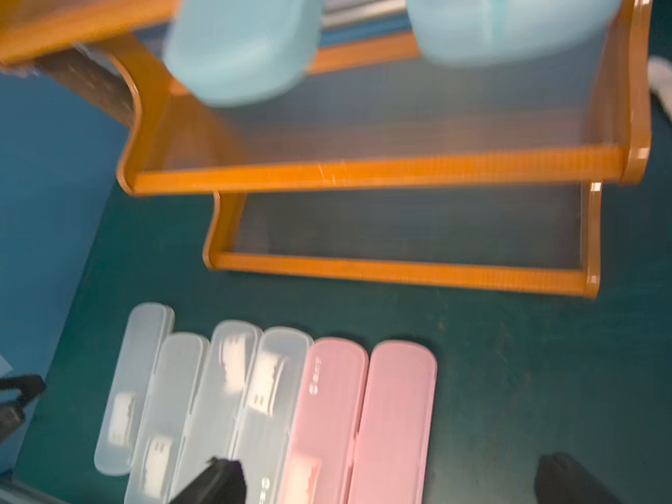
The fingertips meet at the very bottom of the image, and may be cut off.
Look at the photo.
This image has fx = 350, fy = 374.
If we only count the gripper's forward direction, how far is the pink cases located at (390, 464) from the fingertips? Answer in centimeters.
19.4 centimetres more.
